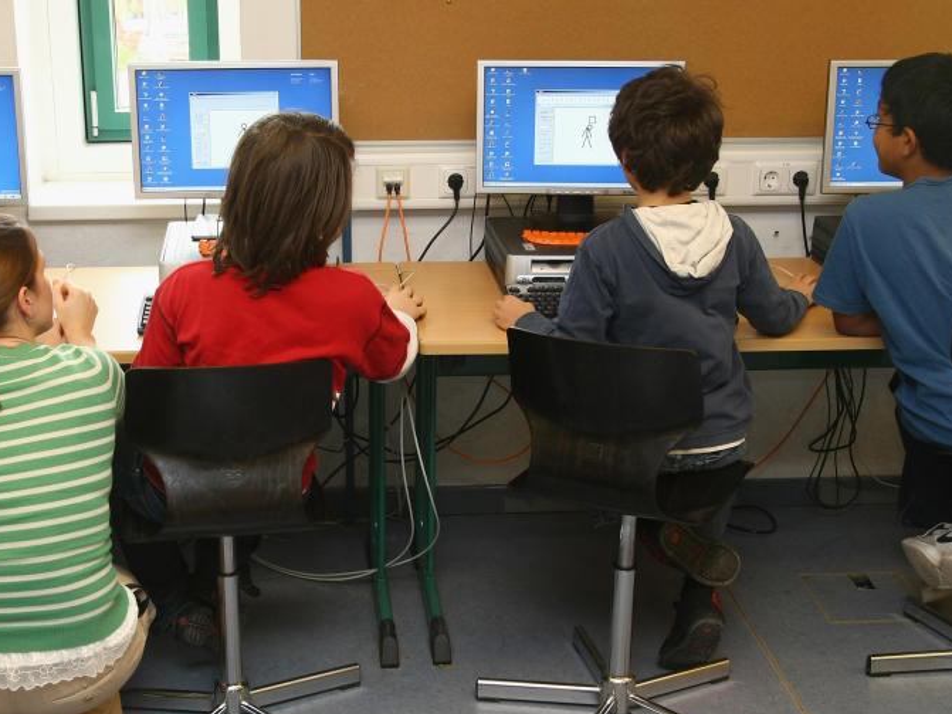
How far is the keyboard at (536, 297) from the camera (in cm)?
245.7
